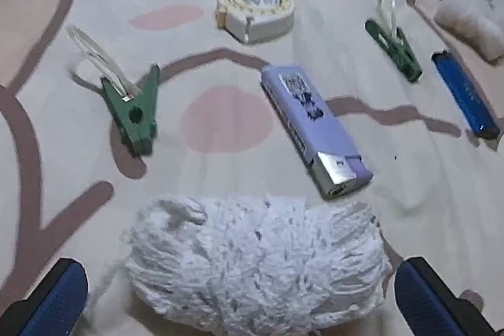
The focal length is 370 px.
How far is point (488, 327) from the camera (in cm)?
6.7
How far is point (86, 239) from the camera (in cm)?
13.2
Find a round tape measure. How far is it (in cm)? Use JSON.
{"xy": [257, 10], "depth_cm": 21.7}
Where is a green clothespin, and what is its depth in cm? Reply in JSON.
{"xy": [132, 111], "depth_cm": 16.5}
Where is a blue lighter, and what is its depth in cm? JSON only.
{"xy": [463, 93], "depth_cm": 21.7}
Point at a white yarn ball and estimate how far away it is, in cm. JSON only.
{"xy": [254, 279], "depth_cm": 9.5}
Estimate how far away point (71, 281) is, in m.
0.10
